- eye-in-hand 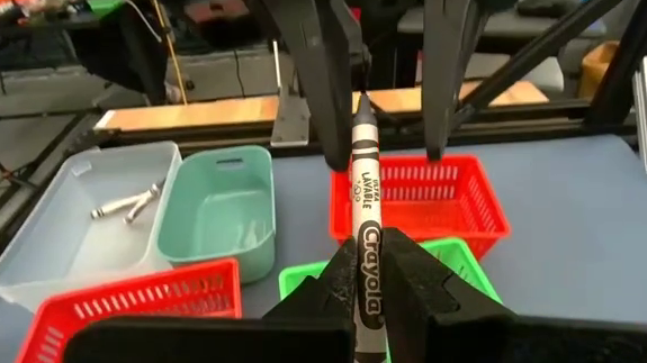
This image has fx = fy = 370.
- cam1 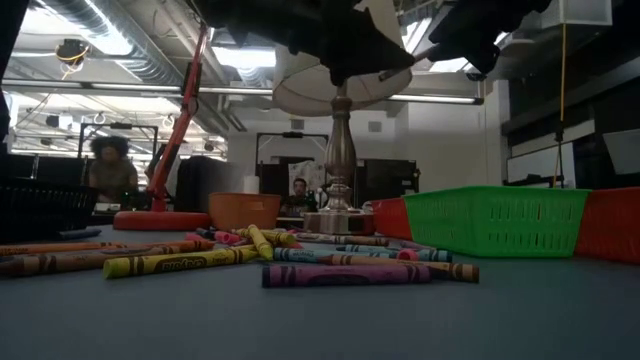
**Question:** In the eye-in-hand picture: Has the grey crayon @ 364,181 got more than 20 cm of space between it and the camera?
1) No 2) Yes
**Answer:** 1) No

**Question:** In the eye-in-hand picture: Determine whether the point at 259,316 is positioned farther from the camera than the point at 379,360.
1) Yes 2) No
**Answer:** 1) Yes

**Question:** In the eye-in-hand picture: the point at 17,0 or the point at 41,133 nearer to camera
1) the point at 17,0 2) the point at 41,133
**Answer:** 1) the point at 17,0

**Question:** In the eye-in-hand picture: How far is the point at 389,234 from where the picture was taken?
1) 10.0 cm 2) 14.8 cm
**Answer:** 1) 10.0 cm

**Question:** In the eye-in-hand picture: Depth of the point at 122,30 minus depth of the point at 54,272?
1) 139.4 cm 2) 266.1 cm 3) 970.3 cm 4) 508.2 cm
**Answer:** 1) 139.4 cm

